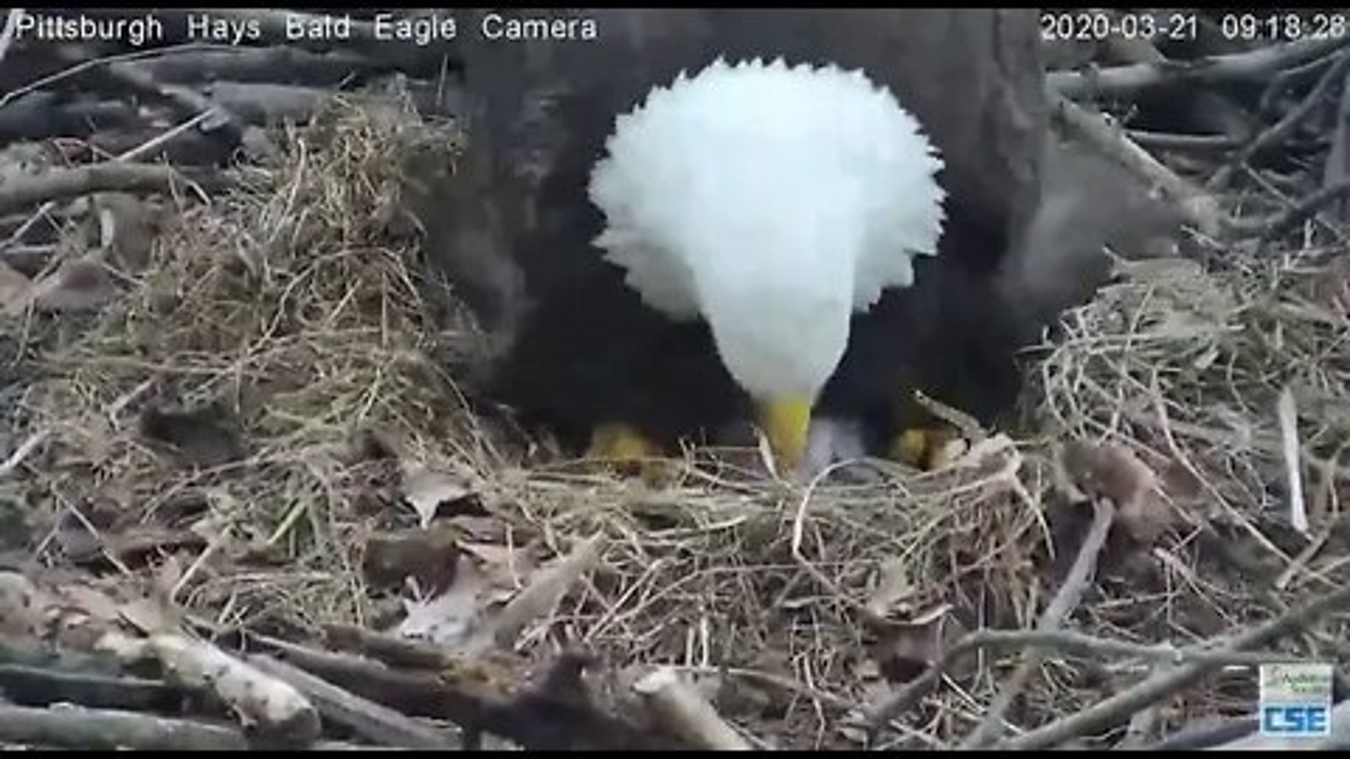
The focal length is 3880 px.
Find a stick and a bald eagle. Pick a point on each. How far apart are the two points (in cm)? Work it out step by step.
Stick: pixel (1050, 622), depth ≈ 221.5 cm
Bald eagle: pixel (746, 217), depth ≈ 222.3 cm
Gap in the image plane ≈ 28.9 cm
Depth gap = 222.3 - 221.5 = 0.8 cm
Straight-line distance = √(gap in the image plane² + depth gap²) = √(28.9² + 0.8²) = 28.9 cm
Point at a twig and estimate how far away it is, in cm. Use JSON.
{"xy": [1061, 647], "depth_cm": 217.0}
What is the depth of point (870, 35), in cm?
236.9
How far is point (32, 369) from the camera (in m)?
2.499
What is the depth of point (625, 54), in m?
2.361
